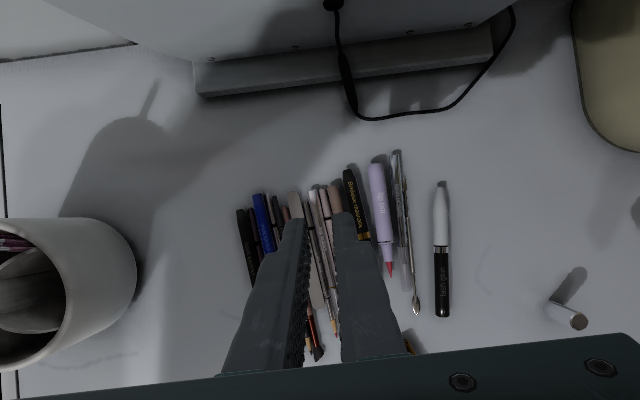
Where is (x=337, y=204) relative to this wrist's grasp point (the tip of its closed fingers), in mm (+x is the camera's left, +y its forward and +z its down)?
(-15, 122, -16)

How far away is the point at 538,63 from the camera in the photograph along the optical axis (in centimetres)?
33.6

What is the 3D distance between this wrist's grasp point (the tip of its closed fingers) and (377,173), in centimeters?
13.5

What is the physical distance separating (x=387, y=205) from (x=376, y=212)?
0.012 metres

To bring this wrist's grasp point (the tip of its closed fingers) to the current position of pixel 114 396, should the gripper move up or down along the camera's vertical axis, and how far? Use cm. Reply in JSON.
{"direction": "down", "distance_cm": 2.0}

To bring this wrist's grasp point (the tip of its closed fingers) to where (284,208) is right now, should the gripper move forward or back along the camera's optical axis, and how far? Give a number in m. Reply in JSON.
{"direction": "forward", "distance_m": 0.130}

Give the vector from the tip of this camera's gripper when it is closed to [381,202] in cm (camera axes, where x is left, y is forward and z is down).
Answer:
(-5.3, 11.7, -1.8)

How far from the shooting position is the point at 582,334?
32.3 cm

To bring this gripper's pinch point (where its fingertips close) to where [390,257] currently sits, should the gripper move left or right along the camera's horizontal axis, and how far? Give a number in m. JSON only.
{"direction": "right", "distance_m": 0.062}

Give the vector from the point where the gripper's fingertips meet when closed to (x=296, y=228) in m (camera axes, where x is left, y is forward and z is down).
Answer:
(0.013, -0.021, -0.005)

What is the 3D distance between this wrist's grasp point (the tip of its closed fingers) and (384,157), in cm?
15.7

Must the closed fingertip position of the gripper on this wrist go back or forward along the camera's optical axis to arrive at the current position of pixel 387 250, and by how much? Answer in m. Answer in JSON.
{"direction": "forward", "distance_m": 0.117}

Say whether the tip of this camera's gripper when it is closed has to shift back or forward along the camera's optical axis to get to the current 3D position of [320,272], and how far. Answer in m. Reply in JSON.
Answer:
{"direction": "forward", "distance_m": 0.126}

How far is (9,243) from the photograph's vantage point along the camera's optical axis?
23.6 centimetres

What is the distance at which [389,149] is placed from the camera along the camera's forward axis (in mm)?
340

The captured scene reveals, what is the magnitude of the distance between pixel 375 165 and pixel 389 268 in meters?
0.092

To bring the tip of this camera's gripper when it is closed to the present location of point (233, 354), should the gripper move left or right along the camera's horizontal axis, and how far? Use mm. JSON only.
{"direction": "left", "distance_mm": 24}

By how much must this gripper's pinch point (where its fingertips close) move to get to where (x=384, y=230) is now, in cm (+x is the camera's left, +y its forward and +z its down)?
(-5.6, 11.5, 0.7)

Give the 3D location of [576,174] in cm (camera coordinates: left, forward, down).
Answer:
(-23.0, 33.0, -2.3)

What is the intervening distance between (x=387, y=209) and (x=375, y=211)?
0.011 meters
